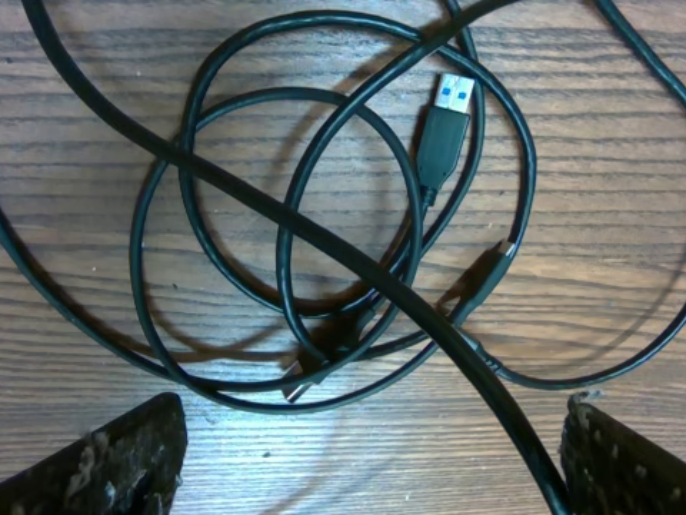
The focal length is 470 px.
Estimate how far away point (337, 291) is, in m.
0.191
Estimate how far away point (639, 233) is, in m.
0.213
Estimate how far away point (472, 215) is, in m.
0.192
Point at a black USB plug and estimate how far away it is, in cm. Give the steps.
Position in the image: (446, 115)
Endpoints: (426, 203), (459, 75)
Size in the image = √((459 − 426)² + (203 − 75)²) = 132 px
True size ≈ 4.7 cm
Distance = focal length × true size ÷ size in the image = 470 × 4.7 ÷ 132 = 16.7 cm
